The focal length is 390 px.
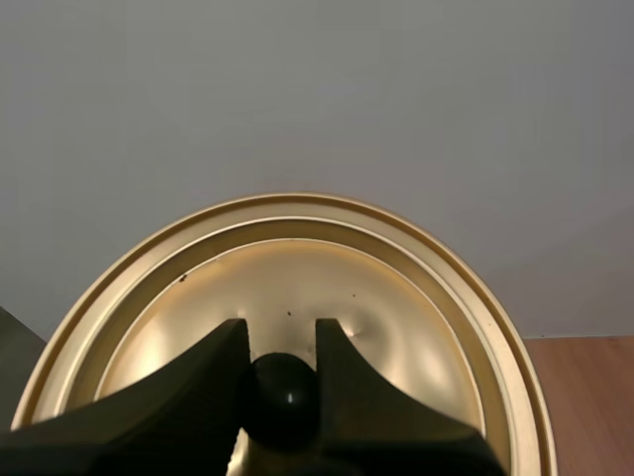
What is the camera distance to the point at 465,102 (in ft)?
0.820

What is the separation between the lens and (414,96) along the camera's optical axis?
247mm

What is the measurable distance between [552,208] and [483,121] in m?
0.111

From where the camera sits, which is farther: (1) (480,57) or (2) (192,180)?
(2) (192,180)

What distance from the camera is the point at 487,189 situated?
0.986ft

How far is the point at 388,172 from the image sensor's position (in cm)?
28.9

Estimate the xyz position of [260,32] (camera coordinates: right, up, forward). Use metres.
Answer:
(-0.037, 0.117, 0.219)

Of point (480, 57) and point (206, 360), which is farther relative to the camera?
point (480, 57)

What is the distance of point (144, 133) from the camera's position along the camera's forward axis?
267mm

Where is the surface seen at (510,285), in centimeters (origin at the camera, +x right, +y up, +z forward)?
(18.7, -4.8, 38.5)

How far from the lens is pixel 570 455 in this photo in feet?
1.152

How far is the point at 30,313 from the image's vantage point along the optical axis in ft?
1.438

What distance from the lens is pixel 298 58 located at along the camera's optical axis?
0.229 m

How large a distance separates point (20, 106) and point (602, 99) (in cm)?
38.1

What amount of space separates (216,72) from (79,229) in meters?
0.204

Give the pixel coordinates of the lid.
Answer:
(297, 258)

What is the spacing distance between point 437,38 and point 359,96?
0.184 ft

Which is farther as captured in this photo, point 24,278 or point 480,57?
point 24,278
